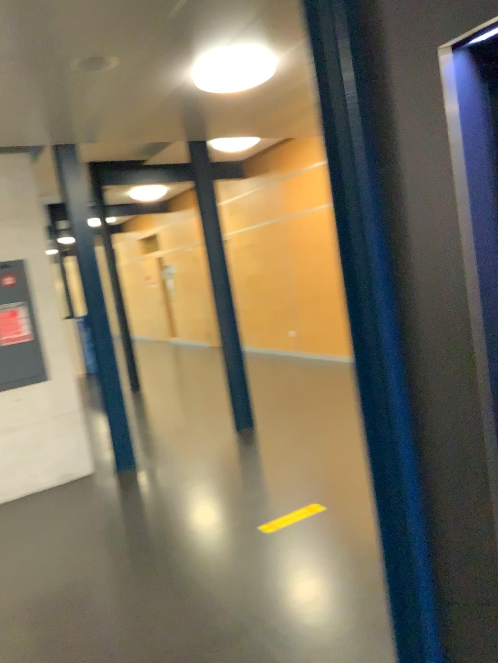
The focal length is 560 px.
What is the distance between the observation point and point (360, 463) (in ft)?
12.5

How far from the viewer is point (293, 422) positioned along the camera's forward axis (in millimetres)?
4977

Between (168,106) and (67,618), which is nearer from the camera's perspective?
(67,618)

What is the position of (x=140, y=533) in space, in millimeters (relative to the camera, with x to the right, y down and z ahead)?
(-632, 1229, 3256)

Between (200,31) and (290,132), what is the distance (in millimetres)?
2333

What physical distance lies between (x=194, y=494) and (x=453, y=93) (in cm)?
307

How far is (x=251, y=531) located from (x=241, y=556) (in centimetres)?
26

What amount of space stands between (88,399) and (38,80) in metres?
2.53

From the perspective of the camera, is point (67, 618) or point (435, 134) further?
point (67, 618)

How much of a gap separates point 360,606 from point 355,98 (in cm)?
195

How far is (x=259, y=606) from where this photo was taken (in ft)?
7.86

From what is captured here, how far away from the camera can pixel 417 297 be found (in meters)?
1.46

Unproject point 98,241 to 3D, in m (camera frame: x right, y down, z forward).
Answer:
(-1.16, -0.65, 4.30)

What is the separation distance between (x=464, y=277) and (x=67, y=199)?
3623 millimetres

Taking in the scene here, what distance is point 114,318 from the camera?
437 cm

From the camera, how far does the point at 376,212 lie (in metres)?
1.53

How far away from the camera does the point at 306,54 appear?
2998 millimetres

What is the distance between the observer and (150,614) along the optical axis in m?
2.46

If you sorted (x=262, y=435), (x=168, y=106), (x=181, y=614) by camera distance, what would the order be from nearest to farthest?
(x=181, y=614)
(x=168, y=106)
(x=262, y=435)

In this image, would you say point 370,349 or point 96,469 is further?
point 96,469

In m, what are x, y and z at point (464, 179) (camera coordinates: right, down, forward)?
(0.49, -0.33, 1.26)

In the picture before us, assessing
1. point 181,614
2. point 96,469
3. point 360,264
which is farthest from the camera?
point 96,469

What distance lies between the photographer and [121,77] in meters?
2.96
